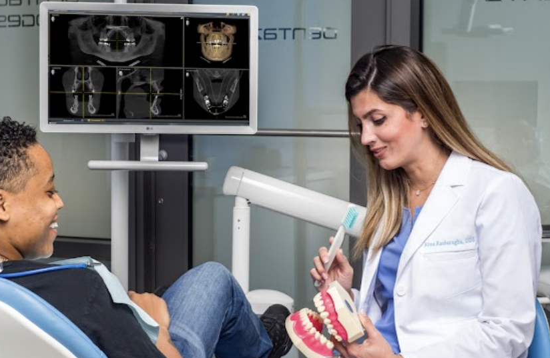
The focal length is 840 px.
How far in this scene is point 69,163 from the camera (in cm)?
294

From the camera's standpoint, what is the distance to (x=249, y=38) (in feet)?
8.00

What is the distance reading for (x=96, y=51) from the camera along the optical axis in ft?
8.08

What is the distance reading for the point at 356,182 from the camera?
2.66m

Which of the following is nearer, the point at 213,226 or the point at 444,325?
the point at 444,325

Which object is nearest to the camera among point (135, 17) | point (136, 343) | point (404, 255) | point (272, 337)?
point (136, 343)

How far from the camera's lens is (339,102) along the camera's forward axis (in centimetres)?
269

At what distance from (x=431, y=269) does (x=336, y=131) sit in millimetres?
1215

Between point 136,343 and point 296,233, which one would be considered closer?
point 136,343

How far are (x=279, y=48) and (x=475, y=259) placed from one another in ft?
4.61

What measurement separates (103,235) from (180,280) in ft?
3.81

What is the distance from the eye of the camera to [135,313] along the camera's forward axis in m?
1.34

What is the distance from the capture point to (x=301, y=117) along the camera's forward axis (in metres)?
2.73

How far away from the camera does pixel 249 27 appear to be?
244 cm

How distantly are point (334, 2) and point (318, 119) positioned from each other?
37cm

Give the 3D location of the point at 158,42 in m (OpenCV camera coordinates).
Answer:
(-0.34, -0.40, 2.47)

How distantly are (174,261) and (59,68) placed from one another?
75 centimetres

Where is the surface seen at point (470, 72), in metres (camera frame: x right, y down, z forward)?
(0.59, -0.32, 2.53)

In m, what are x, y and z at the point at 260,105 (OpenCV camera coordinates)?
(-0.05, -0.24, 2.76)

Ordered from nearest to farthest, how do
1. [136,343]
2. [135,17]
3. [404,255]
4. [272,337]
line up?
[136,343] → [404,255] → [272,337] → [135,17]

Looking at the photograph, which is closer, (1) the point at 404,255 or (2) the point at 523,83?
(1) the point at 404,255

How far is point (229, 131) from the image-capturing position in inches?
97.3

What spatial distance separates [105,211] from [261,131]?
637 millimetres
